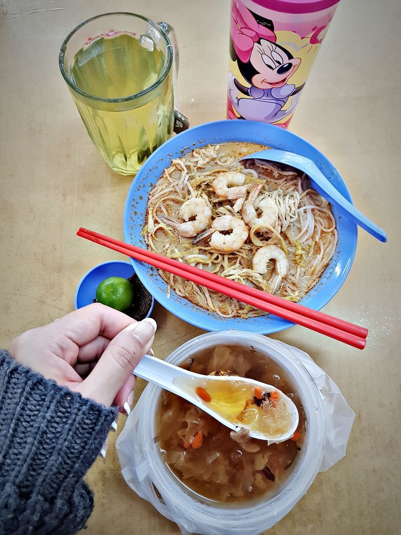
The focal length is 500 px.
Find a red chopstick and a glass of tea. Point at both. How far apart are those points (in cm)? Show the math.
Red chopstick: pixel (237, 291), depth: about 39.7 cm
Glass of tea: pixel (123, 85), depth: about 44.4 cm
Difference across the image: about 20.7 cm
Depth difference = 44.4 - 39.7 = 4.7 cm
Straight-line distance = sqrt(difference across the image^2 + depth difference^2) = sqrt(20.7^2 + 4.7^2) = 21.2 cm
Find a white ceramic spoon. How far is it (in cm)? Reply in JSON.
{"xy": [194, 380], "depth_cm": 37.0}
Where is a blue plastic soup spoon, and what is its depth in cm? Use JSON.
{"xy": [321, 187], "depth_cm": 42.5}
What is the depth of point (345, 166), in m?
0.49
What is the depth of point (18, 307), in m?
0.45
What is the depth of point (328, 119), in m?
0.51
